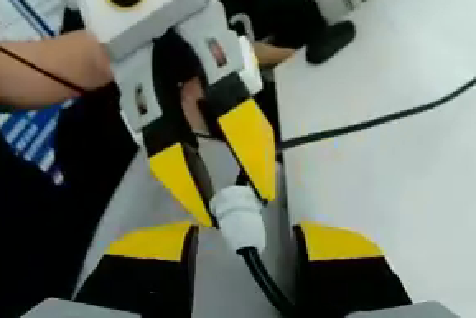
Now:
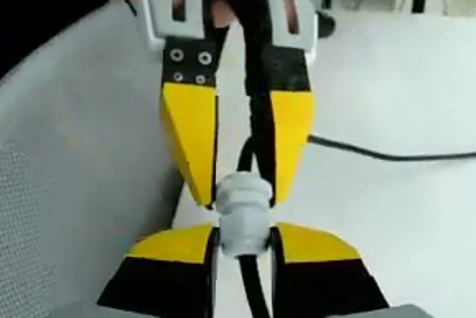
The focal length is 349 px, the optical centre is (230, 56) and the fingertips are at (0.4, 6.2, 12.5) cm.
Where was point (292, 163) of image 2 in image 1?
[260, 161]
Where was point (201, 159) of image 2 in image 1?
[194, 199]
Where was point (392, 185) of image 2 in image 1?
[458, 121]
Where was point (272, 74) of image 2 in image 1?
[216, 106]
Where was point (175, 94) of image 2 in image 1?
[157, 163]
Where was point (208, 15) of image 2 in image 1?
[173, 96]
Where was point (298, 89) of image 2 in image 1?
[238, 103]
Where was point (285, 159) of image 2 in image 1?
[251, 160]
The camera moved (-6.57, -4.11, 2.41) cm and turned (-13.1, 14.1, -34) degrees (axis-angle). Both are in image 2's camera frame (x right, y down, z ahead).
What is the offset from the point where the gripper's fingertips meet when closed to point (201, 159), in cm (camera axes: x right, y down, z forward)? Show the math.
Same point in image 1: (194, 199)
Lens distortion: small
Without the rotation = (194, 199) rotated by (13.1, -14.1, 34) degrees = (58, 54)
Shift in x = 58 - 201 = -143 px
Pixels from centre = 58 - 230 = -172 px
Depth = (focal length · move right - pixels from centre · move ahead) / shift = (349 · (-6.57) - (-172) · 2.41) / (-143) = (-2292.93 - (-414.52)) / (-143) = -1878.41 / (-143) = 13.1 cm
Right of the camera = (x - centre x) · depth / focal length = (201 - 230) · 13.1 / 349 = -1.1 cm
Down from the camera = (y - centre y) · depth / focal length = (159 - 56) · 13.1 / 349 = 3.9 cm
From the fingertips = (right, down, depth) - fingertips = (-1.1, 3.9, 13.1) - (0.4, 6.2, 12.5) = (-1.5, -2.3, 0.6) cm
Between the fingers? no
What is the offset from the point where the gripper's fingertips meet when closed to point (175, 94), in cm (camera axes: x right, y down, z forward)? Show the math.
Same point in image 1: (157, 163)
Lens distortion: small
Without the rotation = (157, 163) rotated by (13.1, -14.1, 34) degrees = (40, 2)
Shift in x = 40 - 175 = -135 px
Pixels from centre = 40 - 230 = -190 px
Depth = (focal length · move right - pixels from centre · move ahead) / shift = (349 · (-6.57) - (-190) · 2.41) / (-135) = (-2292.93 - (-457.9)) / (-135) = -1835.03 / (-135) = 13.6 cm
Right of the camera = (x - centre x) · depth / focal length = (175 - 230) · 13.6 / 349 = -2.1 cm
Down from the camera = (y - centre y) · depth / focal length = (94 - 56) · 13.6 / 349 = 1.5 cm
From the fingertips = (right, down, depth) - fingertips = (-2.1, 1.5, 13.6) - (0.4, 6.2, 12.5) = (-2.5, -4.7, 1.1) cm
Between the fingers? no
